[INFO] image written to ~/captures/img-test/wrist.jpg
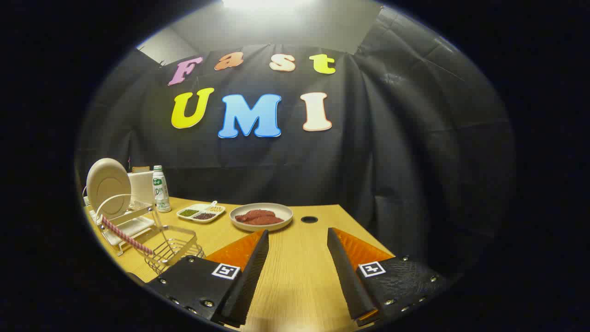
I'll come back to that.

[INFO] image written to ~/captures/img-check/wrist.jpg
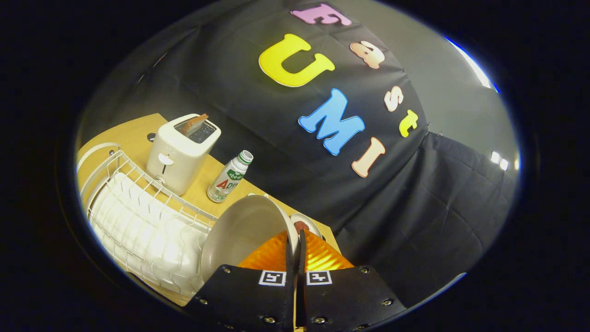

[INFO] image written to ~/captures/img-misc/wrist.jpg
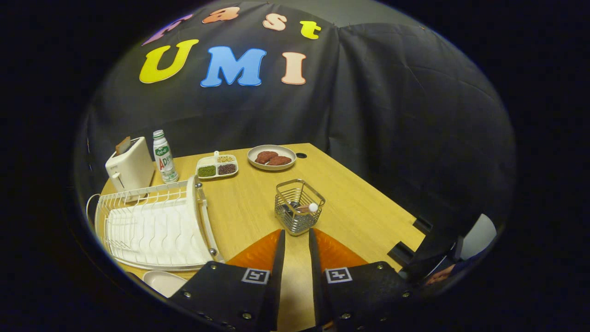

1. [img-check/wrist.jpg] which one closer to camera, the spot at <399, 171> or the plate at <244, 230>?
The plate at <244, 230>
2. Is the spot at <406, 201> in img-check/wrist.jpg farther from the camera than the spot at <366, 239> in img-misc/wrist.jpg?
Yep
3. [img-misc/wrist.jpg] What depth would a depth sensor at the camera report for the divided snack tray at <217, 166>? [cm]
48.6 centimetres
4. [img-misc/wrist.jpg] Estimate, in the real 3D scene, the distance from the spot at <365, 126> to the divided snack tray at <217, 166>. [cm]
86.5 centimetres
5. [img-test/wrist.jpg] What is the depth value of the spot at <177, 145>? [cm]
65.6 centimetres
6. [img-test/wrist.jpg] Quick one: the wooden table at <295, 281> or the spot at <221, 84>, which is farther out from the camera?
The spot at <221, 84>
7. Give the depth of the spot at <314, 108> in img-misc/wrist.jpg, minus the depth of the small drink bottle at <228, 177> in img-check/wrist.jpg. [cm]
58.7 centimetres
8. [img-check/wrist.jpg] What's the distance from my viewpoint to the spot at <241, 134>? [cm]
64.0 centimetres
